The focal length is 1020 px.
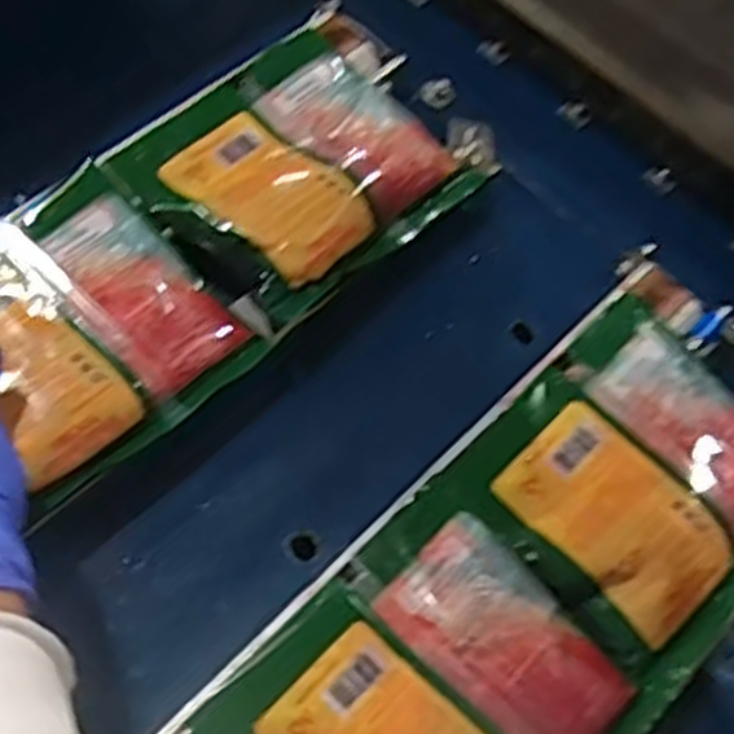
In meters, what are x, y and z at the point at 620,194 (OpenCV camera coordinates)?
(0.144, -0.098, 0.586)

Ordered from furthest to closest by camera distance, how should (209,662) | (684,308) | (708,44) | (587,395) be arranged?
(708,44) > (684,308) > (587,395) > (209,662)

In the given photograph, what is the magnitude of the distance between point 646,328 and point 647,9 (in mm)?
221

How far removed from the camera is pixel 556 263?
21.91 inches

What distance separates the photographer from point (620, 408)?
1.574 ft

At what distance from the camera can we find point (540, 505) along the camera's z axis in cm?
45.4

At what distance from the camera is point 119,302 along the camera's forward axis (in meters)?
0.47

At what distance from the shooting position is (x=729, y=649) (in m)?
0.46

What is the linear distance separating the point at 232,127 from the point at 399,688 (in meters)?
0.30

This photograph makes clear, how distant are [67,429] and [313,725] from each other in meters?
0.16

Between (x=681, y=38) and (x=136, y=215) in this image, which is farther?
(x=681, y=38)

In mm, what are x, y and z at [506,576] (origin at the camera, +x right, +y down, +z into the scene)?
(59, 88, 431)

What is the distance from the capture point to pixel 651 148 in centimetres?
61.0

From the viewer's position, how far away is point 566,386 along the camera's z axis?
0.48 meters

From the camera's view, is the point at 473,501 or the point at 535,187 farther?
the point at 535,187

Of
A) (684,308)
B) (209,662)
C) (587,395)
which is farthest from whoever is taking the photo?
(684,308)

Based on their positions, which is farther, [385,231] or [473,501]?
[385,231]

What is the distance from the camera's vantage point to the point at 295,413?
48.6 centimetres

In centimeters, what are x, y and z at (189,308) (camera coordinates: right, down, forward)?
(-8.3, -2.7, 47.4)

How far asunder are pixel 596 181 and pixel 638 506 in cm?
21.6

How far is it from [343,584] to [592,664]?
0.353 ft

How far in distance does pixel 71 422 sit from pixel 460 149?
26.4cm

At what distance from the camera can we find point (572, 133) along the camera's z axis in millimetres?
604
